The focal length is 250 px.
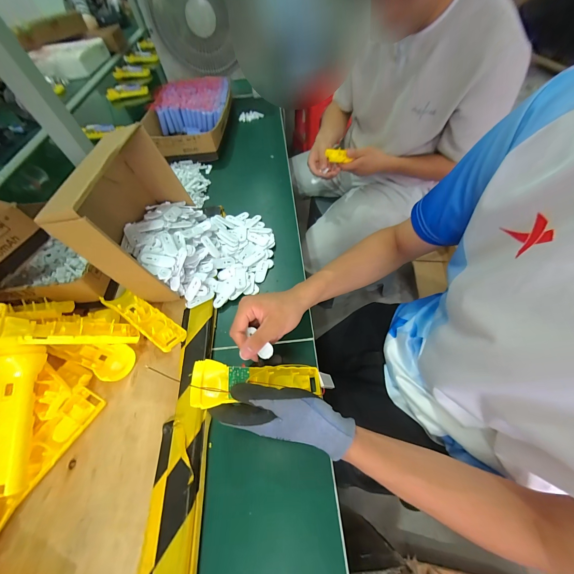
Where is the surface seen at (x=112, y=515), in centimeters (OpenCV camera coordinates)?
(-19.8, 25.9, 28.8)

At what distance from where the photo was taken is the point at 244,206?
1.908 feet

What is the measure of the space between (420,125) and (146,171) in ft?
2.19

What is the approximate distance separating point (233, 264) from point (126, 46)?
5.465ft

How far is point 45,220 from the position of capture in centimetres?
28.4

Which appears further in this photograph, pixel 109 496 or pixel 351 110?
pixel 351 110

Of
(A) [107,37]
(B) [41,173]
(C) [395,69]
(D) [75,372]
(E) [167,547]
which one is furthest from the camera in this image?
(A) [107,37]

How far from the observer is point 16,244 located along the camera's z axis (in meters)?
0.38

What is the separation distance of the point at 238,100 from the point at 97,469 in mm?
1123

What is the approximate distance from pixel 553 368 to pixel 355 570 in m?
0.42

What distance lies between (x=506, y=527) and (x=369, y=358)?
0.805ft

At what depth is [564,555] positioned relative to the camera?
23.7 centimetres

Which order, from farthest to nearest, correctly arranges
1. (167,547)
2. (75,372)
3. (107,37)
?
(107,37)
(75,372)
(167,547)

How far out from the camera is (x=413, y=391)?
1.269 feet

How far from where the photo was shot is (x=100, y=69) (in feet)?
3.94

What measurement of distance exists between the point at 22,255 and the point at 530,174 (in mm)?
645

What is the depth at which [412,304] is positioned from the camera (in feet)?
1.68

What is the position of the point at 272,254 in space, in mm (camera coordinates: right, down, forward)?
(-28, -64, 495)

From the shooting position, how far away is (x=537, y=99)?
0.23 m

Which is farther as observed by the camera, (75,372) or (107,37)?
(107,37)

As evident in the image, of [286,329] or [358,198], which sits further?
[358,198]

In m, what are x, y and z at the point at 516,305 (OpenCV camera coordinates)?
(0.204, 0.016, 0.225)

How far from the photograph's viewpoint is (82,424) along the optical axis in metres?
0.34
